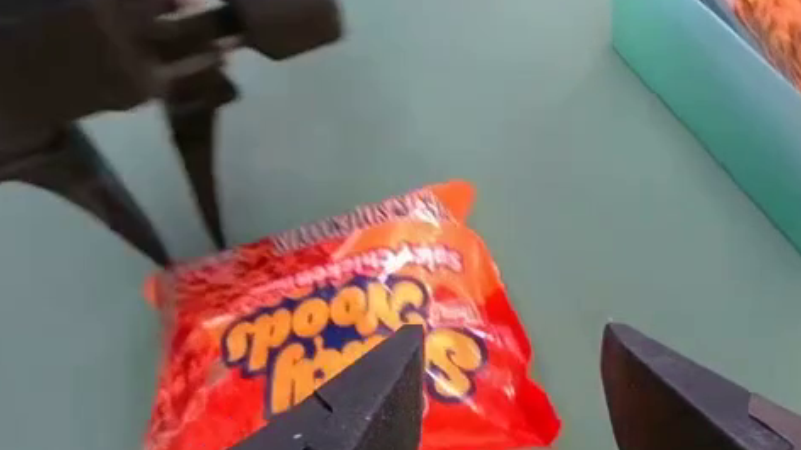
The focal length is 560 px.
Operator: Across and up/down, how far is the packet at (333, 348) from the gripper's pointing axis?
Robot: left 5.7 cm, then down 3.3 cm
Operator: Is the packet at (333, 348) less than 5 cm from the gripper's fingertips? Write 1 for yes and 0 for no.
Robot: 0
